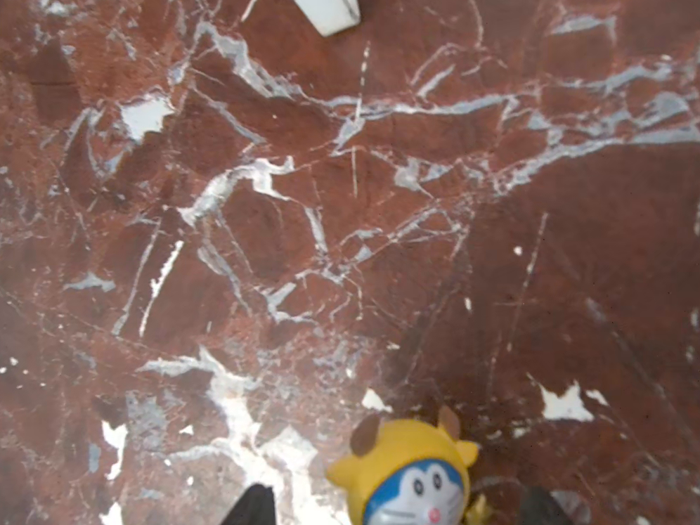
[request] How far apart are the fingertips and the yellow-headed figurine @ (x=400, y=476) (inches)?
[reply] 0.3
